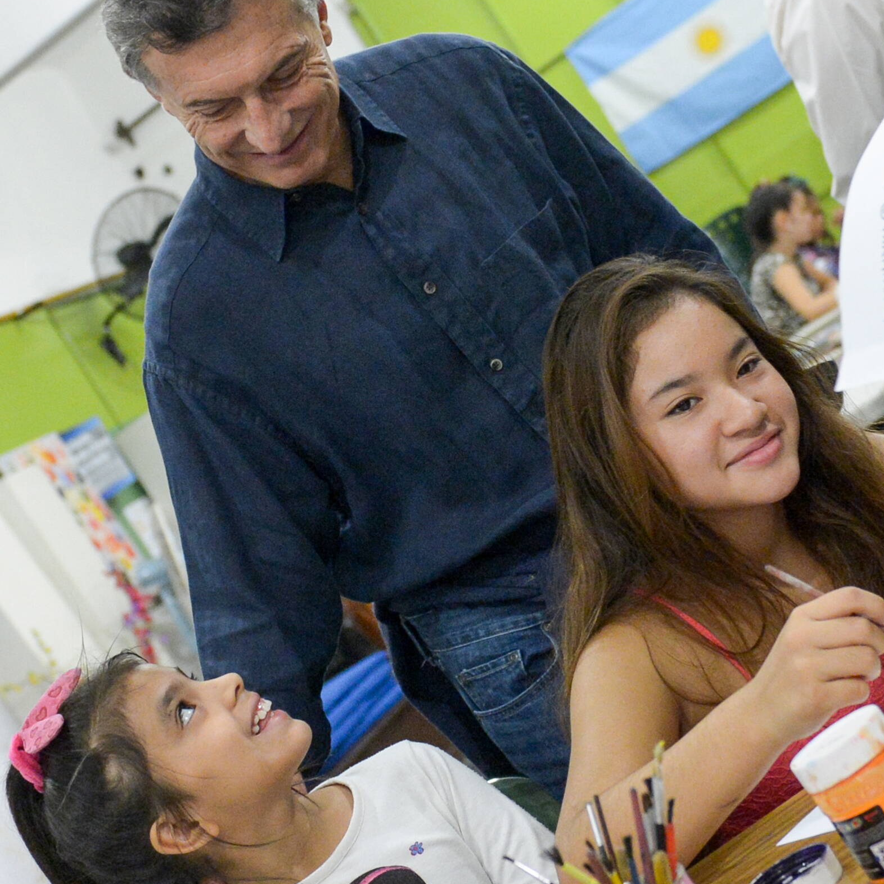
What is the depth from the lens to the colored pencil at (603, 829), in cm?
90.3
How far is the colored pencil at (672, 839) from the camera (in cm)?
91.0
